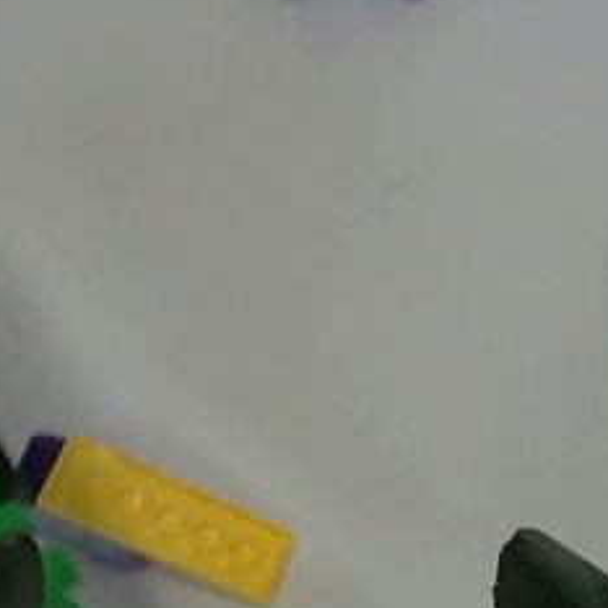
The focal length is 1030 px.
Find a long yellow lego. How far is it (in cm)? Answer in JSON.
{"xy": [123, 500], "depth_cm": 39.2}
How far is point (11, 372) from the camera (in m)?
0.491
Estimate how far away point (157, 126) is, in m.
0.561
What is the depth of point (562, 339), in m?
0.431
